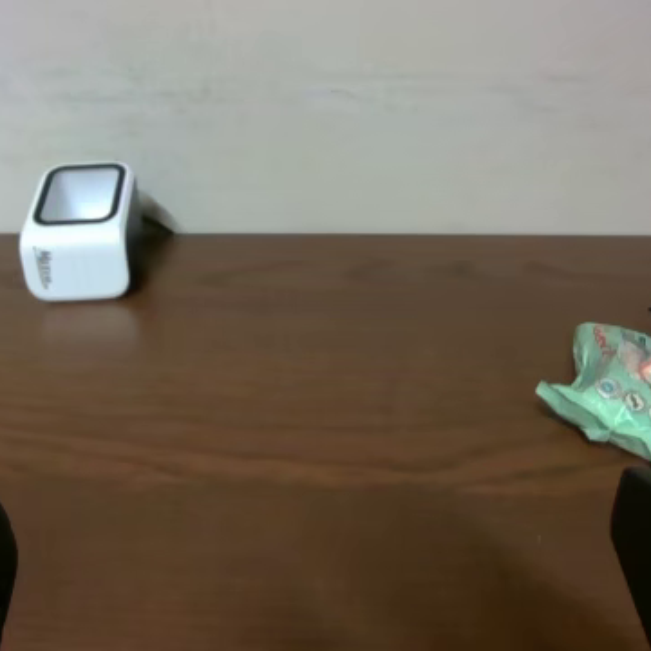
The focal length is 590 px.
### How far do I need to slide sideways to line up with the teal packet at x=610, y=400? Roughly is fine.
Around 18 cm to the right.

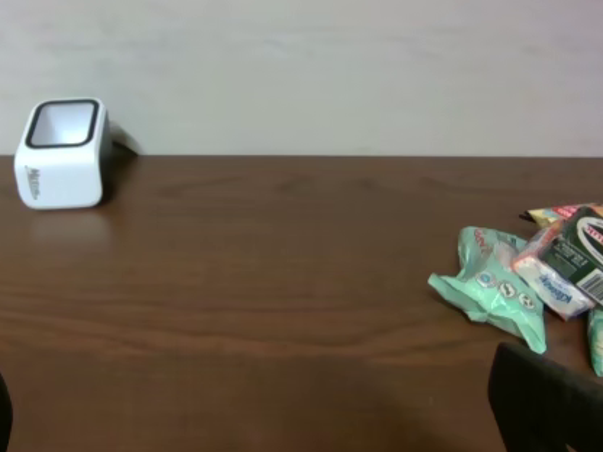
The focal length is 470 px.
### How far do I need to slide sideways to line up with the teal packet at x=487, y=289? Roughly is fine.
Around 18 cm to the right.

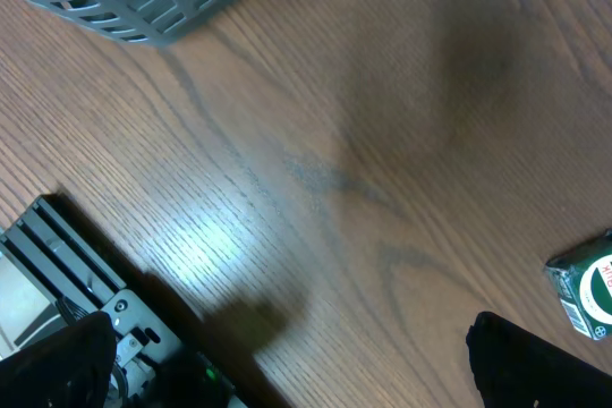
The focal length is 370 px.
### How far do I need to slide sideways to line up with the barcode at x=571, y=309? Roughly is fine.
Around 23 cm to the right.

